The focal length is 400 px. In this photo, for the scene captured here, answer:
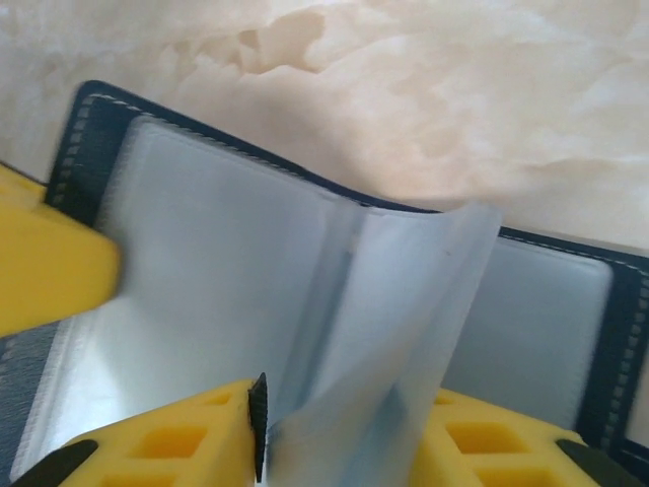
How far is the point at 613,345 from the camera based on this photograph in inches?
3.73

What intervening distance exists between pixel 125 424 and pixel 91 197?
5.6 cm

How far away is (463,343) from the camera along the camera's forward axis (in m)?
0.107

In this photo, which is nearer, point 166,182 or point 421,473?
point 421,473

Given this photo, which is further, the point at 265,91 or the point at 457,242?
the point at 265,91

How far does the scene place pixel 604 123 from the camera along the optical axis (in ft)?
0.349

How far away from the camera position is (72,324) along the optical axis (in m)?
0.102

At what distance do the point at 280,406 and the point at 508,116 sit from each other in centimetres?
10.9

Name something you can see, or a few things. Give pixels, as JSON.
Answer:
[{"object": "raised clear sleeve", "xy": [406, 305]}]

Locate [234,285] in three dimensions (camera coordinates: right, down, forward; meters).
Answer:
(-0.025, 0.010, 0.109)

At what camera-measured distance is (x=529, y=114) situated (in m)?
0.115

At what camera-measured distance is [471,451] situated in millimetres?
72

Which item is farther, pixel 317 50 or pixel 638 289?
pixel 317 50

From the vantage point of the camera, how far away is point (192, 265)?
0.104 meters

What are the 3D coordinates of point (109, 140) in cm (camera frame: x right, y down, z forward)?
(-5.3, -2.6, 9.7)

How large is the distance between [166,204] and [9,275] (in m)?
0.036

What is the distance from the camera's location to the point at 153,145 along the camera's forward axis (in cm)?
10.0

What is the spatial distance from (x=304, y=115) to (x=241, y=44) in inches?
1.94
